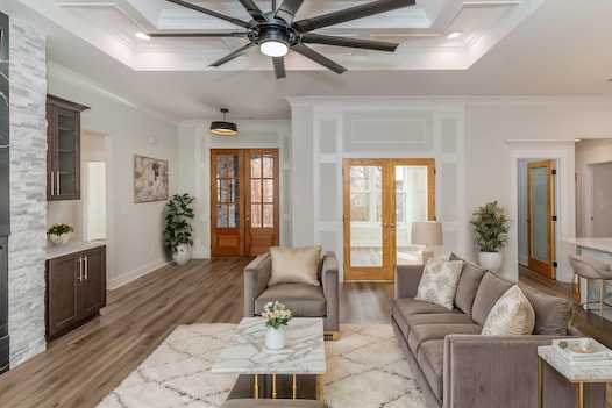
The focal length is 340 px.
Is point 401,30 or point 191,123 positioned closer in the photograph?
point 401,30

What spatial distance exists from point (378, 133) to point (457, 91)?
51.3 inches

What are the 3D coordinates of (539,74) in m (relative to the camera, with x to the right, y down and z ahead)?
(2.98, -1.65, 4.26)

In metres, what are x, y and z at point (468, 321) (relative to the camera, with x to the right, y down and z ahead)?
(1.26, 0.91, 2.68)

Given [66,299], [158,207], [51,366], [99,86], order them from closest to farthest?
[51,366] < [66,299] < [99,86] < [158,207]

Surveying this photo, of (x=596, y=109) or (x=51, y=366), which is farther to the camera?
(x=596, y=109)

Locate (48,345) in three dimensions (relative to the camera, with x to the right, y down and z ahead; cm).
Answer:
(-248, 137, 343)

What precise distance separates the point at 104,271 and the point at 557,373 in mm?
4487

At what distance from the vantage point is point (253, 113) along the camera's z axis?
21.8 feet

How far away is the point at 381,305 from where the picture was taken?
177 inches

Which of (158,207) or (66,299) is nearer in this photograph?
(66,299)

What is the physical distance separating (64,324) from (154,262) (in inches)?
118

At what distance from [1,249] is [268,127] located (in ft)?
17.5

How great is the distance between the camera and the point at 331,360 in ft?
9.84

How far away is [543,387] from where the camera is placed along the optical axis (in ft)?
6.10

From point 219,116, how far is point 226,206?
1.95m

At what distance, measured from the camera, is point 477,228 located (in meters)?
5.42

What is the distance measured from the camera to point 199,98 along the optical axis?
18.0 ft

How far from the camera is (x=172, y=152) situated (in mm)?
7256

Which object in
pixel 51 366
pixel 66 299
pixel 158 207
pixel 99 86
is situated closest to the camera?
pixel 51 366

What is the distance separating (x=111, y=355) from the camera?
3.24 m

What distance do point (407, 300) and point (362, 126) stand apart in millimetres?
3154

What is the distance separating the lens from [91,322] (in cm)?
403
